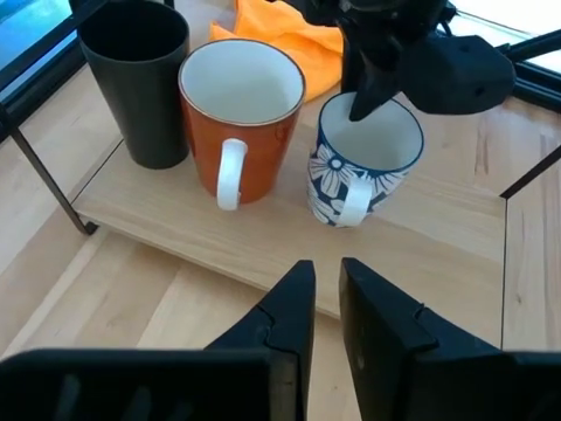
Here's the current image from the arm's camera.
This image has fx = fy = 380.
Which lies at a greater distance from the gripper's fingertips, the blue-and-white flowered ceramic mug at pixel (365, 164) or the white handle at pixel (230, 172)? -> the blue-and-white flowered ceramic mug
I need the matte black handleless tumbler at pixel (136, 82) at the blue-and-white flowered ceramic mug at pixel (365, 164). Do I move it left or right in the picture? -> right
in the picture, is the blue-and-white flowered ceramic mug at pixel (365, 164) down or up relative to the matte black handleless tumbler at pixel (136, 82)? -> down
